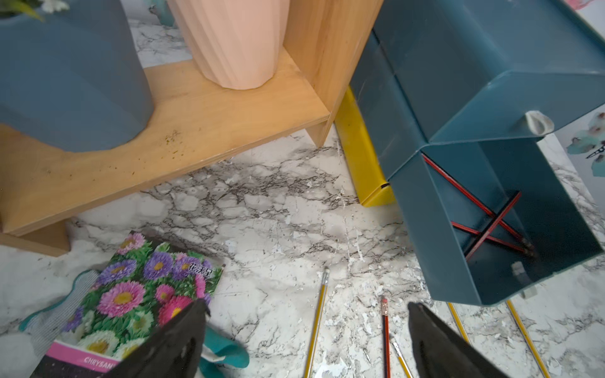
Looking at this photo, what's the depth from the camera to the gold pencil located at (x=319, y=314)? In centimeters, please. The camera is 25.8 centimeters from the gold pencil located at (x=319, y=314).
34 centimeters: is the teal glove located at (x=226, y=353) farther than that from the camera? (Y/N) N.
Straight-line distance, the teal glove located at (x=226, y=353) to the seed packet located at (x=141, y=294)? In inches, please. 4.1 inches
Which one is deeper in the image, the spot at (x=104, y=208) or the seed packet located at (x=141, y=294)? The spot at (x=104, y=208) is more distant.
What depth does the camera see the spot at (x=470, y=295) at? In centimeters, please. Its depth is about 18.5 centimeters.
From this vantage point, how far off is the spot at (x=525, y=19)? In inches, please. Estimated at 6.8 inches.
